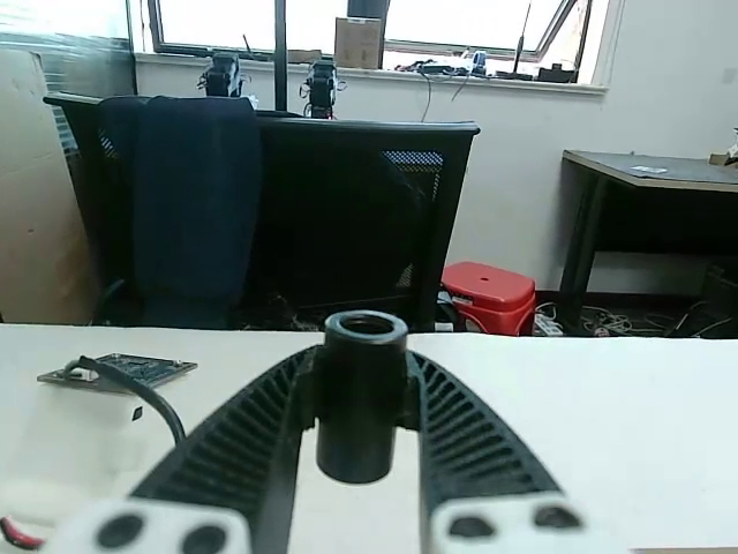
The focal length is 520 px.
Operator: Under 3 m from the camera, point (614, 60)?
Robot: yes
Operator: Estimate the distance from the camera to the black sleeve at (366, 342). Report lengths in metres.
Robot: 0.12
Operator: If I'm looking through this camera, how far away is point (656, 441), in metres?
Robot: 0.42
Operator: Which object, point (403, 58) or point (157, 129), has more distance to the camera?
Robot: point (403, 58)
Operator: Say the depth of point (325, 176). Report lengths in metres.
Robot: 0.68
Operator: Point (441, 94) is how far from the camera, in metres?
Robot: 2.47
